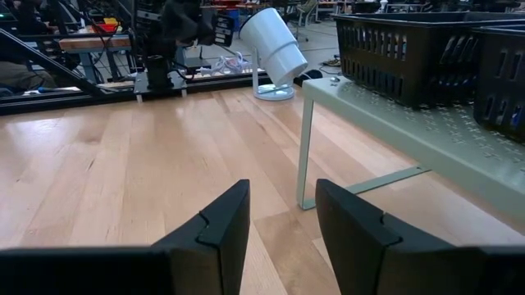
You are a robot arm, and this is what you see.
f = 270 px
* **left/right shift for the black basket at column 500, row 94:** Right 11.3 cm.
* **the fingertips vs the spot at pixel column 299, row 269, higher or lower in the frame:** Higher.
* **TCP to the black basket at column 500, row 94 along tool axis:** 4.2 cm.
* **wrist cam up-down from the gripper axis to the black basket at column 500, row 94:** Up 3.3 cm.
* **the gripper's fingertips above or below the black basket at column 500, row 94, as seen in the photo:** Below.
